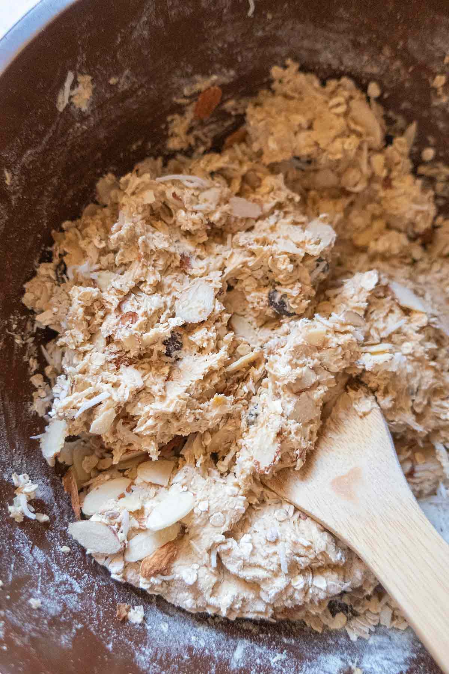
**How far does the almond skin piece located at column 72, row 491 lie from the point of view of this shot?
(A) 968 millimetres (B) 105 millimetres (C) 220 millimetres (D) 462 millimetres**
C

**How long is the sliced almond located at column 149, row 542, measured along its longest visible side?
(A) 20 millimetres (B) 34 millimetres**
A

**Please report the distance between the lens and the sliced almond located at column 149, row 542.
(A) 821 millimetres (B) 209 millimetres (C) 414 millimetres (D) 1629 millimetres**
B

